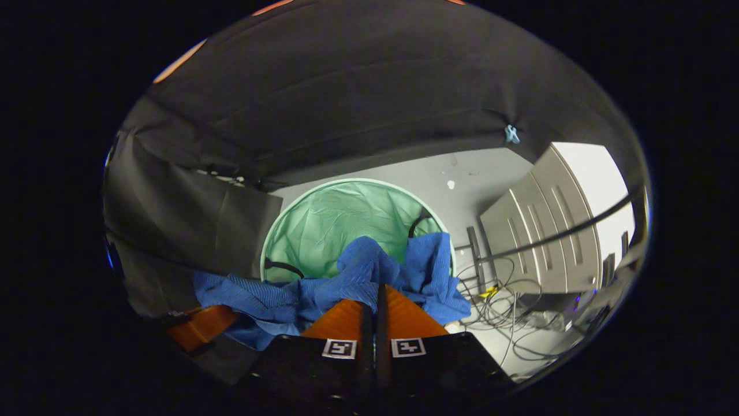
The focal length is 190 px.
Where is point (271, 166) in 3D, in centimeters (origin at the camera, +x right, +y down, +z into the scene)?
(-47.2, -24.7, 76.4)

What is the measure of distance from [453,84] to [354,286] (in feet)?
2.651

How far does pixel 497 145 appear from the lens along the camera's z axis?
941 millimetres

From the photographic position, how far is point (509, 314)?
22.50 inches

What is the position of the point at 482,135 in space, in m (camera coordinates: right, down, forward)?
(0.667, -0.524, 0.873)

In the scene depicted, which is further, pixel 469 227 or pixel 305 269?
pixel 469 227

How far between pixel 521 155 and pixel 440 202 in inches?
31.34

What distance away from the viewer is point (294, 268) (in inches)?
15.32

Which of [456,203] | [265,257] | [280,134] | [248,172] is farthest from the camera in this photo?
[456,203]

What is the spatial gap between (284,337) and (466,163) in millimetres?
1175

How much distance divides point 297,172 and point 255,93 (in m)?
0.540

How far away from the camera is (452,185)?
0.938 meters

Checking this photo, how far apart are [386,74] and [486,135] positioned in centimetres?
77.2

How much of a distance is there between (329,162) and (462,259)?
830 millimetres

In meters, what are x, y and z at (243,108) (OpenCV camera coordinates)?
(-0.416, -0.383, 0.399)

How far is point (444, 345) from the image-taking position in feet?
0.199

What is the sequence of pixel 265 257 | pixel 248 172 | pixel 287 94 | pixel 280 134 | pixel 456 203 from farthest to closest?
pixel 456 203 → pixel 248 172 → pixel 280 134 → pixel 287 94 → pixel 265 257

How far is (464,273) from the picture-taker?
28.64 inches

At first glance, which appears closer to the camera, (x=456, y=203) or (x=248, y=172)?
(x=248, y=172)

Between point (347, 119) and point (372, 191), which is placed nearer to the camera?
point (372, 191)

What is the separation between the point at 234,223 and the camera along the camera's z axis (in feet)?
2.449

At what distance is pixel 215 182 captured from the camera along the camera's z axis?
588mm

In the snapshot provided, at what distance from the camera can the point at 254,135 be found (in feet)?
1.785
